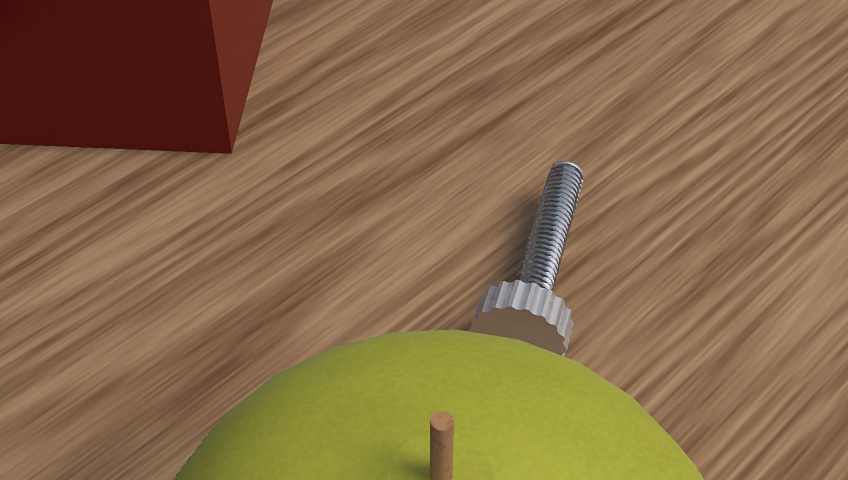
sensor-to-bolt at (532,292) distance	22.7 centimeters
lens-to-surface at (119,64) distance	26.7 centimeters
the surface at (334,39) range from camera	31.7 centimeters
